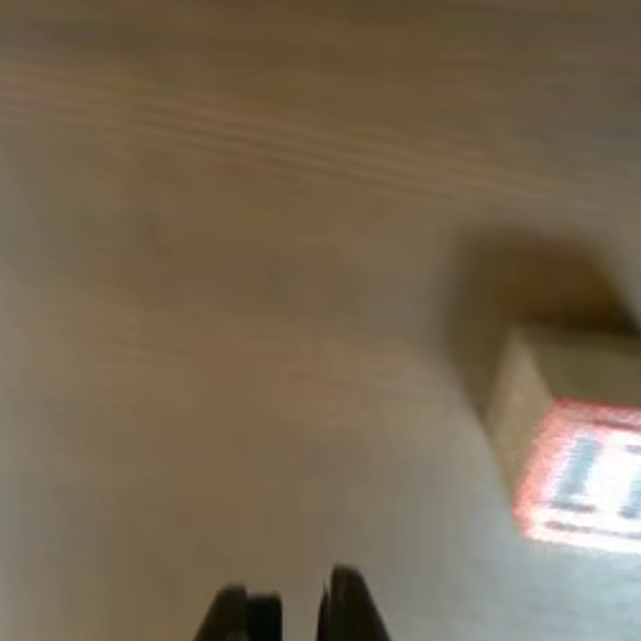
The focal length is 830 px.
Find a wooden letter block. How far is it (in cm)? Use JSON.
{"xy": [591, 415], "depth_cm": 15.5}
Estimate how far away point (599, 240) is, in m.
0.167
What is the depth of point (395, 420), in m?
0.190
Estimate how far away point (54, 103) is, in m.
0.161
